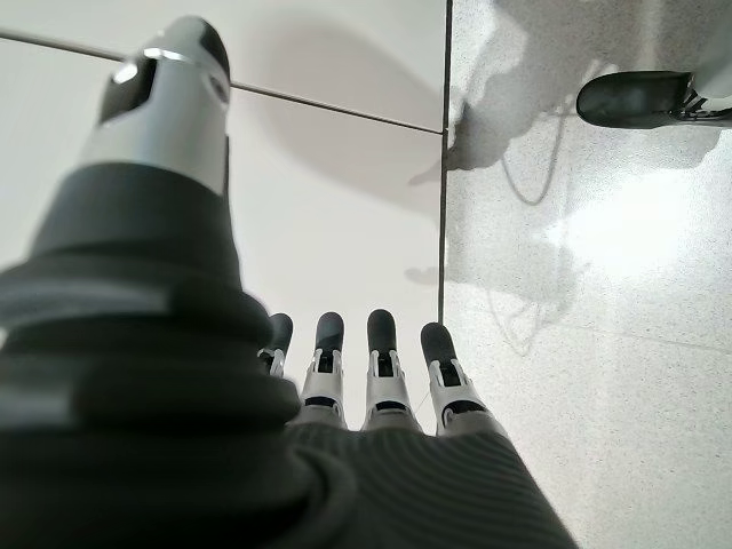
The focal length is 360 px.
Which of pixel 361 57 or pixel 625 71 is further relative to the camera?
pixel 625 71

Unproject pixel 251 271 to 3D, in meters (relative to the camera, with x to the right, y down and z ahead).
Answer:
(-0.059, 0.012, 0.235)

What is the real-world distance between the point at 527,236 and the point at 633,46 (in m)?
0.283

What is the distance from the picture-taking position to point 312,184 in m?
0.280

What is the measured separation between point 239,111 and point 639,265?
1.957ft

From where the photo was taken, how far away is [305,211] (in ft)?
0.903

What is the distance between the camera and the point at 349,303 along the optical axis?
1.104 feet

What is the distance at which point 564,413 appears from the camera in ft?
2.022

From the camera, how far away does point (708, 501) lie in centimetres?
55.1

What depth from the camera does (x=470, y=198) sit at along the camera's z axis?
24.00 inches

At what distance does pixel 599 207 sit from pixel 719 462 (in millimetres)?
422

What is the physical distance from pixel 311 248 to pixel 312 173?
2.34 inches

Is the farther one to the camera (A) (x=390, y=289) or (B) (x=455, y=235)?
(B) (x=455, y=235)

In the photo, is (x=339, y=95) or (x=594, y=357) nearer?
(x=339, y=95)

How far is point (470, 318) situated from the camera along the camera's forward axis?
25.74 inches

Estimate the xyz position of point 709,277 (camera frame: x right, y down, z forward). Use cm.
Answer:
(51.1, 3.2, 50.1)

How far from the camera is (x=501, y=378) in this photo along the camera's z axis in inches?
25.63

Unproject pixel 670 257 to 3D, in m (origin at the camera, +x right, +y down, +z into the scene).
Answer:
(0.468, 0.005, 0.514)

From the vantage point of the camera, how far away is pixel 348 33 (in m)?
0.305

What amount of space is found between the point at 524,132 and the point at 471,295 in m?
0.281

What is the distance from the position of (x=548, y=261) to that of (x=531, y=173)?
0.143 m
